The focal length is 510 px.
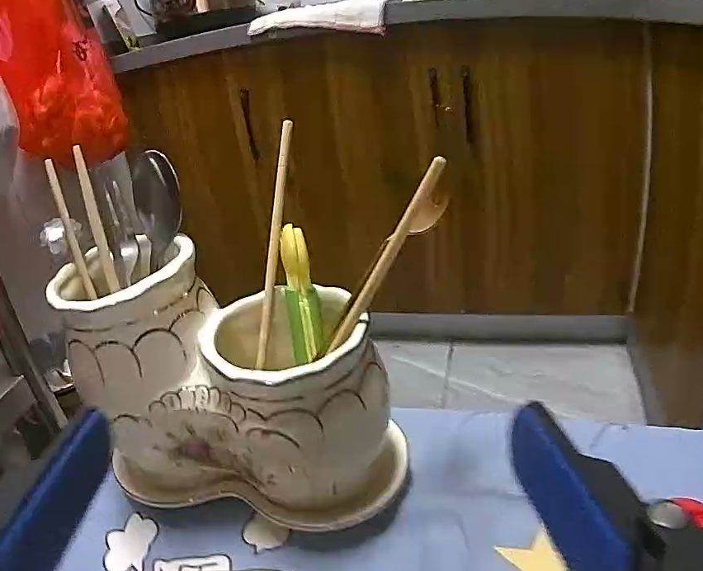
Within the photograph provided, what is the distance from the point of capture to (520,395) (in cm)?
105.0

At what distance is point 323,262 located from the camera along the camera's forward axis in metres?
1.196

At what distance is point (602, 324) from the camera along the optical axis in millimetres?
1098

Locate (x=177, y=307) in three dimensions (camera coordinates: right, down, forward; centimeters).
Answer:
(-8.3, 1.1, 23.3)

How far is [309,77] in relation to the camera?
0.972 meters

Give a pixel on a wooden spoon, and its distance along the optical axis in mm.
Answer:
[431,212], 224 mm

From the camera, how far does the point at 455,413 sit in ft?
1.098

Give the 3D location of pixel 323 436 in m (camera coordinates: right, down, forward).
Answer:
(-0.012, 0.068, 0.220)

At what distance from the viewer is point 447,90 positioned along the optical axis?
0.924 metres

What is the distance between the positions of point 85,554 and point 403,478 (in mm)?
198

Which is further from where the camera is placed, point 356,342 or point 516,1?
point 516,1

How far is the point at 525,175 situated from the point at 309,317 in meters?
0.839

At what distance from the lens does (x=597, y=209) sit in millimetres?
967

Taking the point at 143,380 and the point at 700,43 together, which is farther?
the point at 700,43

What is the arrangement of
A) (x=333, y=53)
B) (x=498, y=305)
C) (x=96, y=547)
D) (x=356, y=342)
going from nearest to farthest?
(x=356, y=342) < (x=96, y=547) < (x=333, y=53) < (x=498, y=305)

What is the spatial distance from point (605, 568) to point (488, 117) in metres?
0.968

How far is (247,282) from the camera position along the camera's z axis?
1.282 m

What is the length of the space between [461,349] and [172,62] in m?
0.957
